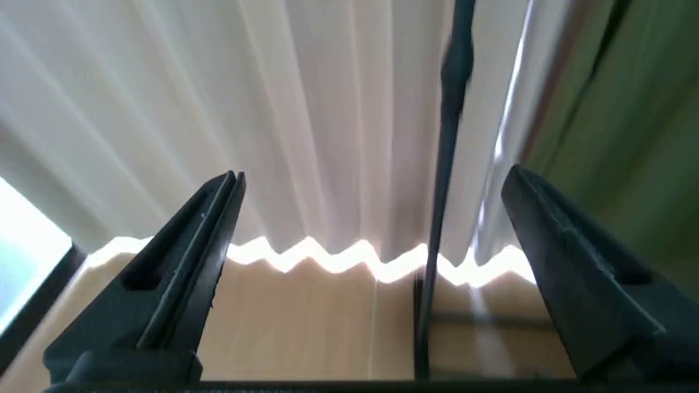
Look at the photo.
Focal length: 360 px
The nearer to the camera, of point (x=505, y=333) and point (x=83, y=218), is point (x=505, y=333).
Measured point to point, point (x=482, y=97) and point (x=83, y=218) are 136.4 centimetres apart.
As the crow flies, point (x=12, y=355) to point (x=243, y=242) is 79.0 centimetres.
